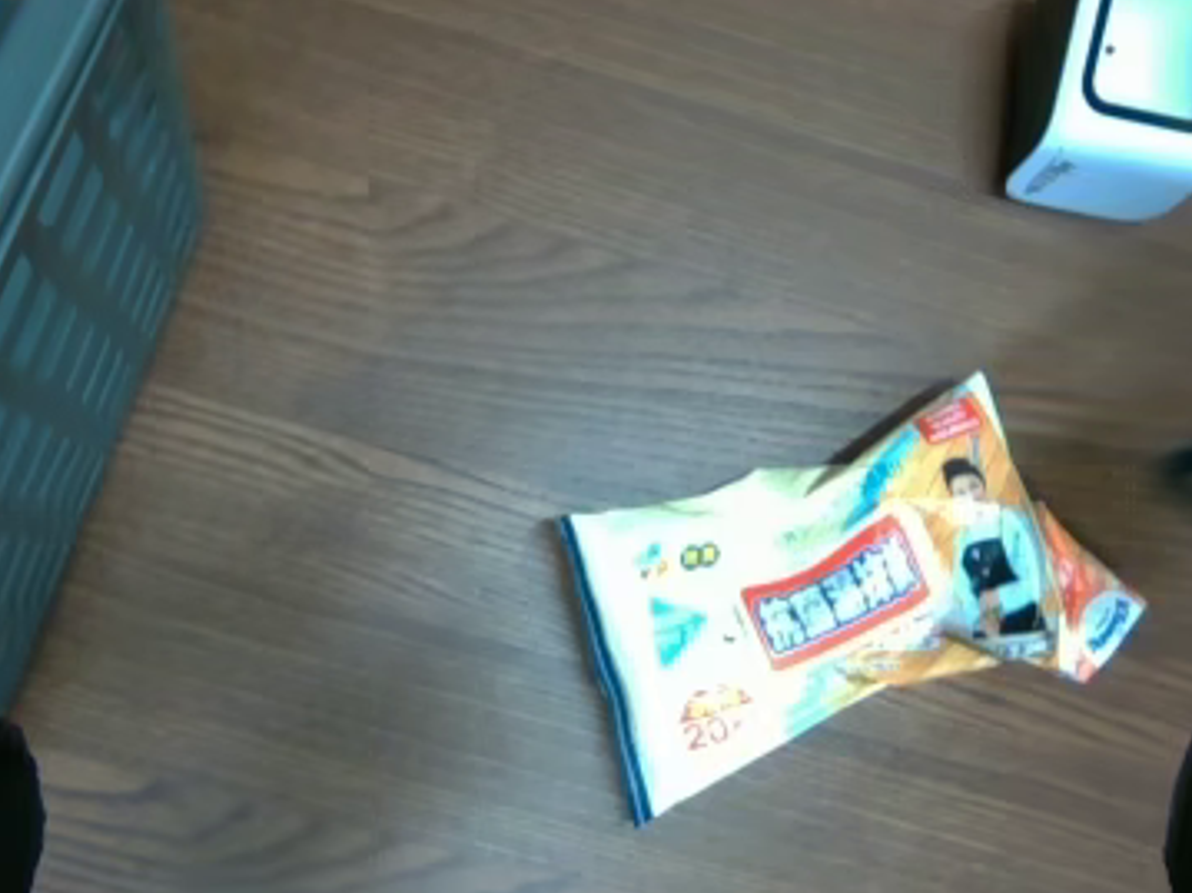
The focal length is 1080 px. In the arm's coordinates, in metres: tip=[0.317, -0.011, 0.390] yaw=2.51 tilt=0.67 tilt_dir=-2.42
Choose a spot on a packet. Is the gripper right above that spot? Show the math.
Packet: pixel (791, 592)
Where the gripper would land: (429, 648)
Offset right in the picture ≈ 0.154 m
Offset up in the picture ≈ 0.026 m
Picture right, in the arm's axes = (cos(yaw), sin(yaw)) = (cos(2.51), sin(2.51)) = (-0.807, 0.590)
Picture up, in the arm's axes = (-sin(yaw), cos(yaw)) = (-0.590, -0.807)
Move = offset right × picture right + offset up × picture up = 0.154 × (-0.807, 0.590) + 0.026 × (-0.590, -0.807) = (-0.140, 0.070) m
Goal = tip + move = (0.317, -0.011) + (-0.140, 0.070) = (0.177, 0.059) m
Distance to move = √((-0.140)² + 0.070²) = 0.157 m
Lined up (within 0.02 m)? 0.157 ≥ 0.02, so no
